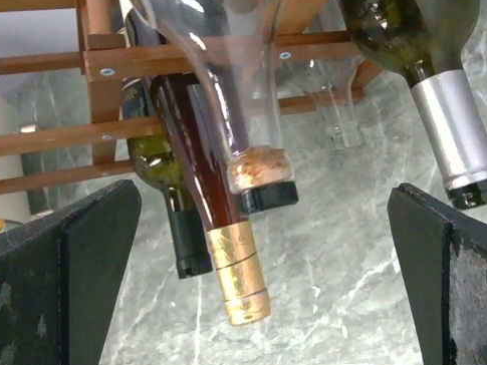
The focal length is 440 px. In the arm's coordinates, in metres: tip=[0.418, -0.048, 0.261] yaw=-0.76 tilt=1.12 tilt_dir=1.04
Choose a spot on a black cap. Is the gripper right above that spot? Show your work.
Black cap: at (276, 195)
Going straight down, the gripper lands at: (403, 211)
Gap right in the image ~ -0.013 m
Gap up in the image ~ 0.002 m
Image right, in the arm's axes = (cos(yaw), sin(yaw)) = (cos(-0.76), sin(-0.76)) = (0.725, -0.689)
Image up, in the arm's axes = (-sin(yaw), cos(yaw)) = (0.689, 0.725)
Move = gap right * image right + gap up * image up = -0.013 * (0.725, -0.689) + 0.002 * (0.689, 0.725) = (-0.008, 0.010) m
Goal = tip + move = (0.418, -0.048) + (-0.008, 0.010) = (0.410, -0.038) m
Distance to move = sqrt((-0.008)**2 + 0.010**2) = 0.013 m
Lined up (within 0.02 m)? 0.013 < 0.02, so yes
